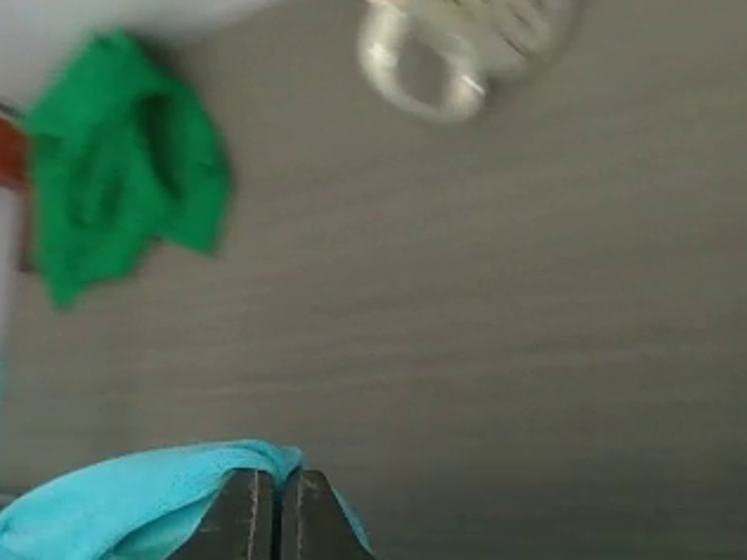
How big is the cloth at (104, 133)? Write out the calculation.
Physical size ~ 17.7 cm
Endpoints: (76, 60), (147, 247)
Size in pixels = sqrt((147 - 76)**2 + (247 - 60)**2) = 200 px
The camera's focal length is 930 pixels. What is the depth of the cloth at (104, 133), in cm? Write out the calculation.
Depth = focal length * physical size / size in pixels = 930 * 17.7 / 200 = 82.3 cm
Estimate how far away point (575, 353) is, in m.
0.509
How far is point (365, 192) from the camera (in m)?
0.637
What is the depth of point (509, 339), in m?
0.539
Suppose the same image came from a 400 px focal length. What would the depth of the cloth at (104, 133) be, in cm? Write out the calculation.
Depth = focal length * physical size / size in pixels = 400 * 17.7 / 200 = 35.4 cm
